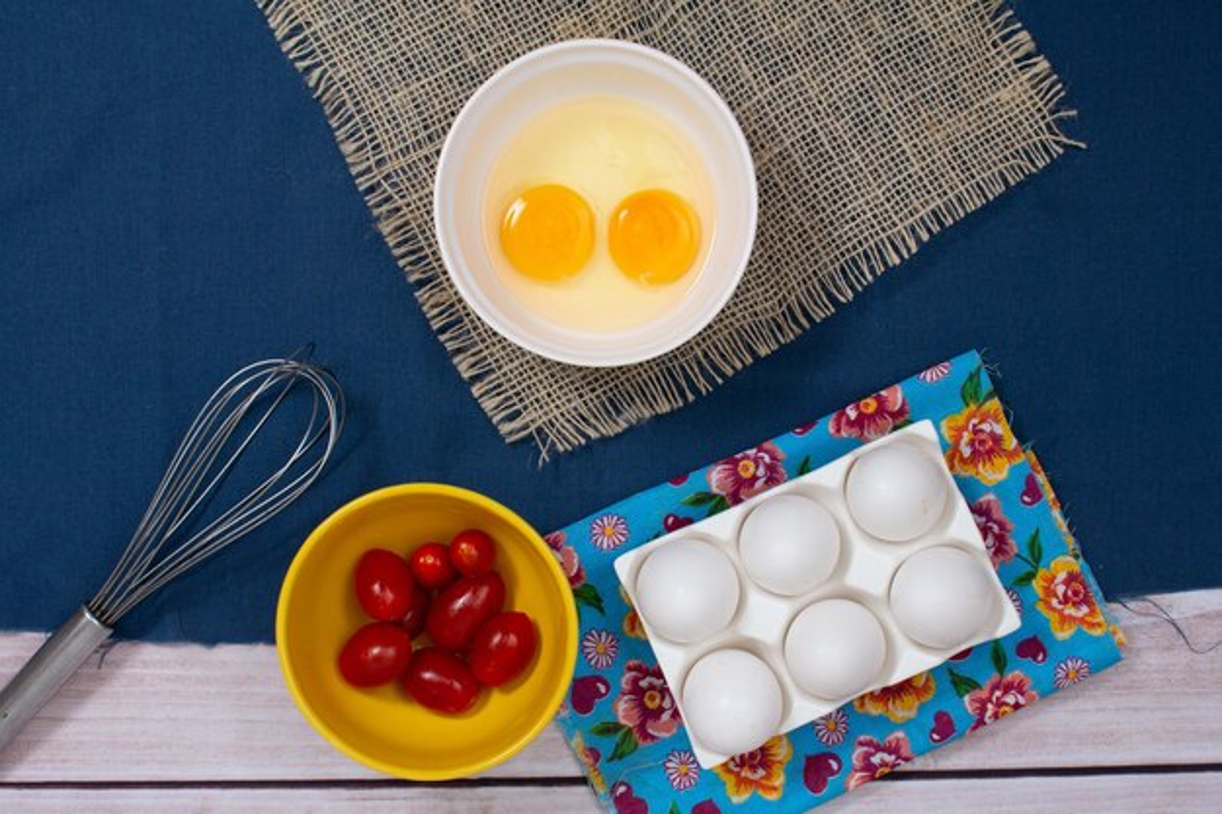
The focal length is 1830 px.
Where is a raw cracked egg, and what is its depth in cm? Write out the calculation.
Location: (598, 213)
Endpoints: (578, 326), (617, 96)
Span in pixels = √((617 − 578)² + (326 − 96)²) = 233 px
True span ≈ 10.4 cm
Depth = focal length × true span ÷ span in pixels = 1830 × 10.4 ÷ 233 = 81.7 cm
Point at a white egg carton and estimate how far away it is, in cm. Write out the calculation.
Location: (846, 582)
Endpoints: (654, 652), (978, 535)
Span in pixels = √((978 − 654)² + (652 − 535)²) = 344 px
True span ≈ 14.9 cm
Depth = focal length × true span ÷ span in pixels = 1830 × 14.9 ÷ 344 = 79.3 cm
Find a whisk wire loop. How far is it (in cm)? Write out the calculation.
Location: (211, 471)
Endpoints: (98, 619), (323, 369)
Span in pixels = √((323 − 98)² + (619 − 369)²) = 336 px
True span ≈ 15.3 cm
Depth = focal length × true span ÷ span in pixels = 1830 × 15.3 ÷ 336 = 83.3 cm
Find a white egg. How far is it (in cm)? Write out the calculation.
Location: (688, 590)
Endpoints: (652, 627), (723, 553)
Span in pixels = √((723 − 652)² + (627 − 553)²) = 103 px
True span ≈ 4.3 cm
Depth = focal length × true span ÷ span in pixels = 1830 × 4.3 ÷ 103 = 76.4 cm
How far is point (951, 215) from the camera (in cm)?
84.3
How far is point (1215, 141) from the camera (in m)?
0.852
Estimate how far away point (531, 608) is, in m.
0.800
